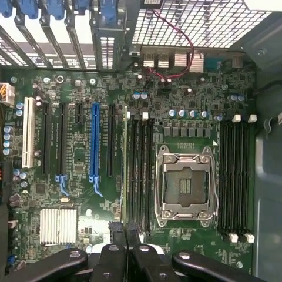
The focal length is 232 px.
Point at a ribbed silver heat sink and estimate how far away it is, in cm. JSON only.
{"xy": [59, 227], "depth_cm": 28.4}
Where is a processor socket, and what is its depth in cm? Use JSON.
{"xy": [183, 184], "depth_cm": 29.6}
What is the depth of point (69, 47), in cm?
23.1
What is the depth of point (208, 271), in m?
0.08
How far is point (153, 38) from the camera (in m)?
0.25
